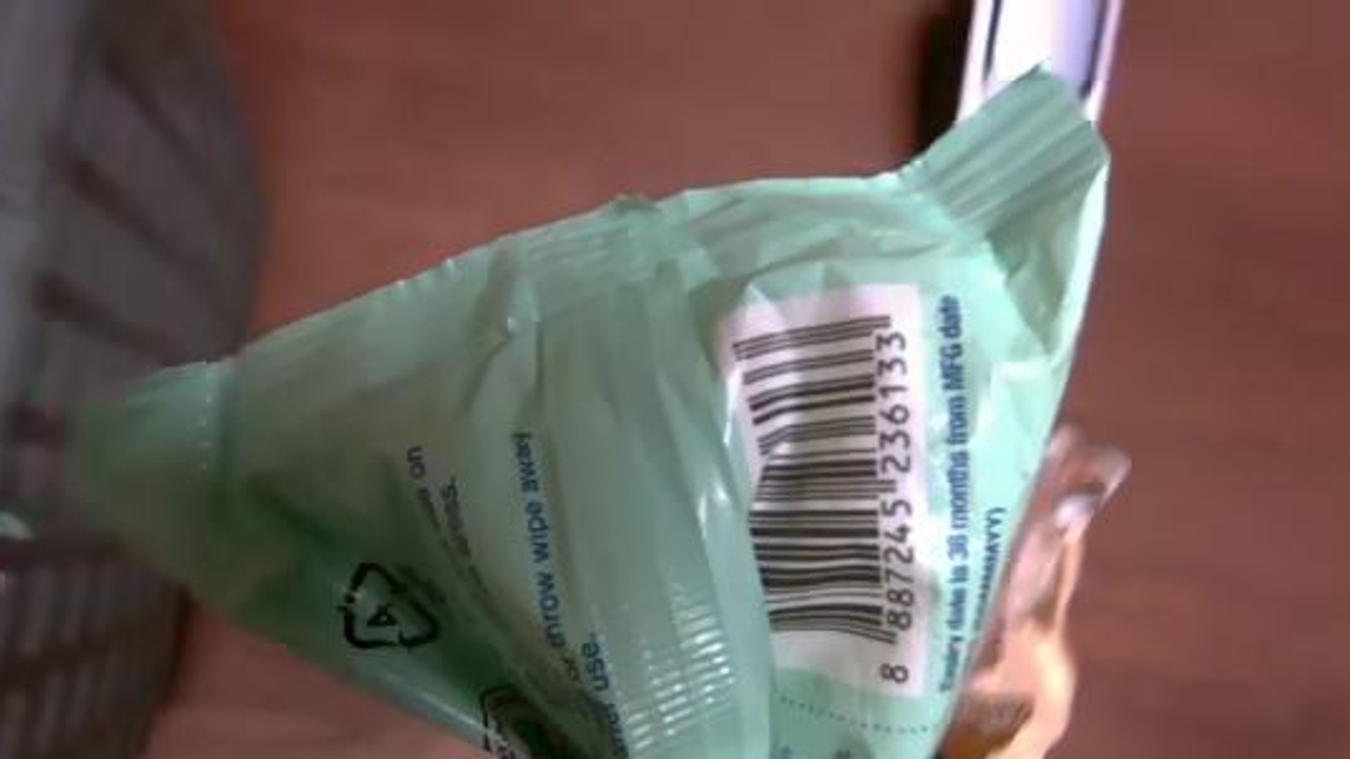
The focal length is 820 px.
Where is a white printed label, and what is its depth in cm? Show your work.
Location: (820, 353)
Endpoints: (815, 294), (851, 684)
Apparent size = sqrt((851 - 815)^2 + (684 - 294)^2) = 392 px
Real size: about 3.3 cm
Depth = focal length * real size / apparent size = 820 * 3.3 / 392 = 6.9 cm
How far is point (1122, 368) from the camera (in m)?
0.540
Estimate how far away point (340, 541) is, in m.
0.075
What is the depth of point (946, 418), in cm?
6.8
